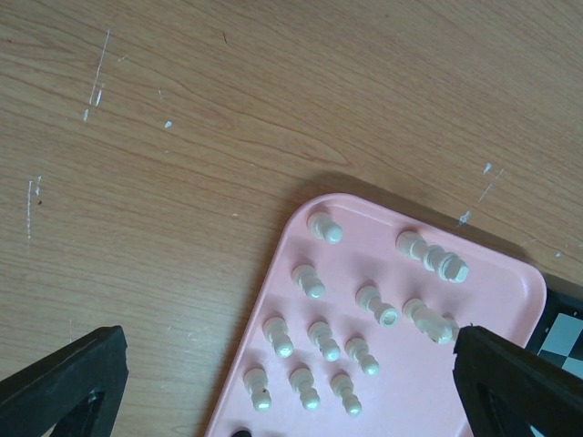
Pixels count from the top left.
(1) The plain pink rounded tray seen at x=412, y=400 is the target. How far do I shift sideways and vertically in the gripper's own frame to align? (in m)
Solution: 0.096 meters right; 0.173 meters down
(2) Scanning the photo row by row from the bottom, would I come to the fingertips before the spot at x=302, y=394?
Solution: no
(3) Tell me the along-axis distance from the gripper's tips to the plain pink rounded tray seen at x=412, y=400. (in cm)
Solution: 12.1 centimeters
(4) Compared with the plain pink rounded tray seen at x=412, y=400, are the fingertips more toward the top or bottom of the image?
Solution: top
